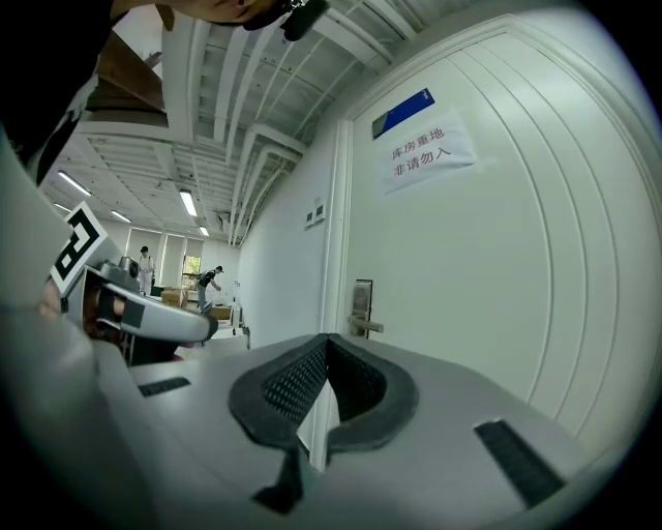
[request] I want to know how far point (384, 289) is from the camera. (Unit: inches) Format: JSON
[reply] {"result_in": 17.4}
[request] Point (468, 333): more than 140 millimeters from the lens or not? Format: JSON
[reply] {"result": true}
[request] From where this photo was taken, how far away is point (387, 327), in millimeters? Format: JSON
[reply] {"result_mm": 408}
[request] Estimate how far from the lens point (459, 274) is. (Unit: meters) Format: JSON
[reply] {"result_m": 0.283}
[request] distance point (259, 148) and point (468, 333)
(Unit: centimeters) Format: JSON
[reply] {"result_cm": 187.2}
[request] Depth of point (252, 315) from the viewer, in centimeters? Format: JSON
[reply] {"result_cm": 202.5}
